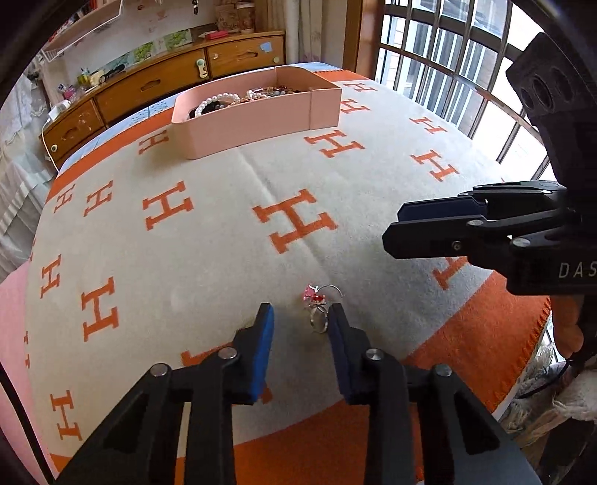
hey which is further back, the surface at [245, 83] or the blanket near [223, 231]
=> It would be the surface at [245, 83].
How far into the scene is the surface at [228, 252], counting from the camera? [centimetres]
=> It's 15.0 centimetres away.
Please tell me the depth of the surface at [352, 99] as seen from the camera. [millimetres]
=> I'd say 284 millimetres.
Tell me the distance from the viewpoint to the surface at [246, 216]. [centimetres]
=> Maybe 16.5 centimetres.
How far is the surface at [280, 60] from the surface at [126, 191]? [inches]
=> It comes to 38.1 inches.
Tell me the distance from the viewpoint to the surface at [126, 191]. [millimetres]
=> Its depth is about 189 millimetres.
